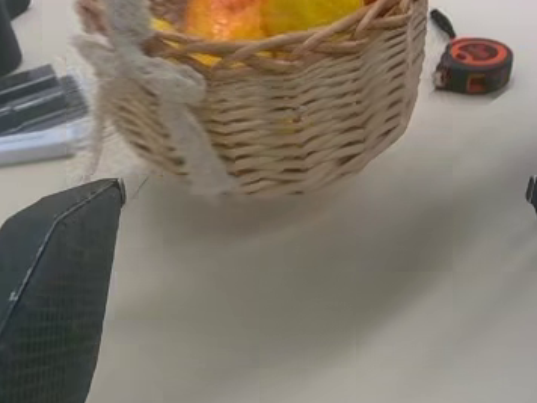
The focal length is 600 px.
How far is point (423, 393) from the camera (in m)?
0.286
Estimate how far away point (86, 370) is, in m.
0.080
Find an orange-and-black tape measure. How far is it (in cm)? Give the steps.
Position in the image: (475, 67)
Endpoints: (444, 52), (512, 52)
Size in pixels = 512 - 444 = 68 px
True size ≈ 5.5 cm
Distance = focal length * true size / size in pixels = 600 * 5.5 / 68 = 48.5 cm
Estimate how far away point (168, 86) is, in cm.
24.9
